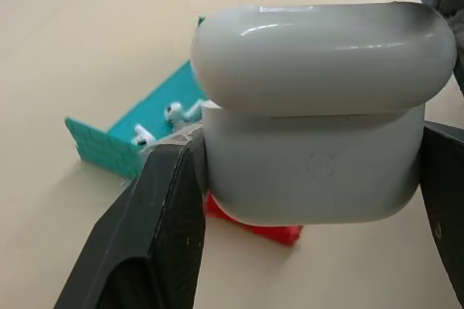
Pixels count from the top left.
Measure the width of the white case at (319,120) from the image. [inches] Answer in JSON.
Answer:
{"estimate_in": 1.9}
